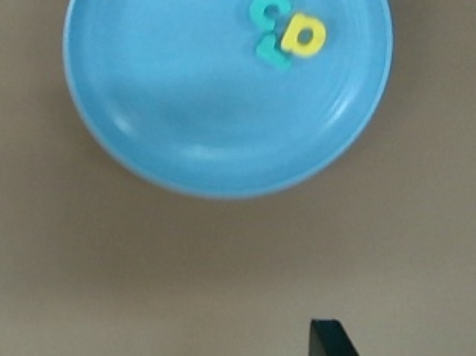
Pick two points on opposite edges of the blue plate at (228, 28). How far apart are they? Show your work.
Physical size ≈ 19.5 cm
Opposite edges: (65, 42), (390, 42)
Size in the image = 390 − 65 = 325 px
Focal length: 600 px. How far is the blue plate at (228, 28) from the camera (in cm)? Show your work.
Depth = focal length × physical size ÷ size in the image = 600 × 19.5 ÷ 325 = 36.0 cm
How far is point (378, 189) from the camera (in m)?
0.42
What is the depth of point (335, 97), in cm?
38.4
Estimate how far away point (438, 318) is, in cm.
47.2
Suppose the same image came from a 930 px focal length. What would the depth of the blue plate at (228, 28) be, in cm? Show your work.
Depth = focal length × physical size ÷ size in the image = 930 × 19.5 ÷ 325 = 55.8 cm
